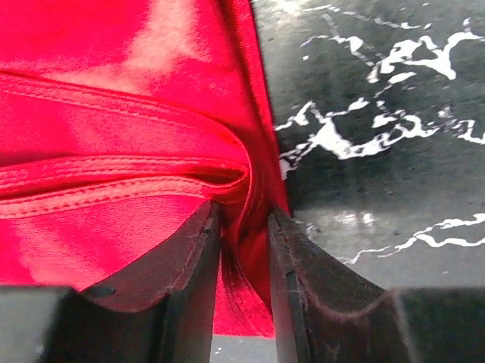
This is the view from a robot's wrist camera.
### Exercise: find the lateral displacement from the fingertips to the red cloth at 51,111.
About 0.072 m to the left.

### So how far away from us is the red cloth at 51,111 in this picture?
The depth is 0.162 m.

